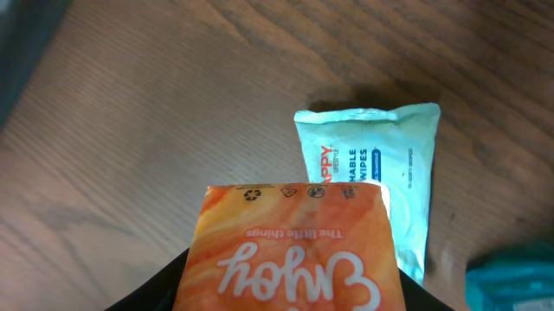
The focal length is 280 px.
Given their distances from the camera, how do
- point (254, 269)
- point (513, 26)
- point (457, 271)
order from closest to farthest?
1. point (254, 269)
2. point (513, 26)
3. point (457, 271)

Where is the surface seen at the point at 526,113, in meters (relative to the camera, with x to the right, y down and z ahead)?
(0.148, -0.025, 0.166)

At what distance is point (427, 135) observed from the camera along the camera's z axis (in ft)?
0.501

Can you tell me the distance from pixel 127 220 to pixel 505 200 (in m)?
0.278

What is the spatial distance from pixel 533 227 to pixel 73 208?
349mm

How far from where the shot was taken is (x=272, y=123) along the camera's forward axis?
20.0cm

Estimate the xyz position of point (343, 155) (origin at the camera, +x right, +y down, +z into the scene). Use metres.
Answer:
(0.036, 0.000, 0.157)

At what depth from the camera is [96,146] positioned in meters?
0.235

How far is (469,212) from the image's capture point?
178 millimetres

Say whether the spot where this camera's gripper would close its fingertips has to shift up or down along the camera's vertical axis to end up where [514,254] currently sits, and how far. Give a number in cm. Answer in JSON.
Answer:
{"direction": "down", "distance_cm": 2.9}

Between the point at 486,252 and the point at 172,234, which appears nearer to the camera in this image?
the point at 486,252

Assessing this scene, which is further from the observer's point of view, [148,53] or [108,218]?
[108,218]

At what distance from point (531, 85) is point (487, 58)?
0.029m

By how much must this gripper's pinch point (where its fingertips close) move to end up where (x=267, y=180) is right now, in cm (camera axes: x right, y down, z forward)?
(-0.7, -1.6, 11.0)

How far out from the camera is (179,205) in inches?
8.82

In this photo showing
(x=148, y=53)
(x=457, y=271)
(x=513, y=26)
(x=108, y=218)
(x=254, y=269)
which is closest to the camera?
(x=254, y=269)

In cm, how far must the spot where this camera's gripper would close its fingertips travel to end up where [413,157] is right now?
9.9

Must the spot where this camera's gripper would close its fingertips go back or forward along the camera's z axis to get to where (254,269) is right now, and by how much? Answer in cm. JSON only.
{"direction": "back", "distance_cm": 3.1}

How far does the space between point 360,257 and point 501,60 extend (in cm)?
17.2

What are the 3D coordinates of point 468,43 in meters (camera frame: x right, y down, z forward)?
(0.115, -0.068, 0.168)

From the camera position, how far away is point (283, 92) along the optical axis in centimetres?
19.6

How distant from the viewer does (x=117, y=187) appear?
0.772ft

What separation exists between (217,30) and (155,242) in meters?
0.176

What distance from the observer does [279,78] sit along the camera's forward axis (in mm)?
195

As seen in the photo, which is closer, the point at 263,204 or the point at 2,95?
the point at 263,204

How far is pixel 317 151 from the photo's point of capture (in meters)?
0.162

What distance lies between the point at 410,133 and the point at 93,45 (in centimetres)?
24.4
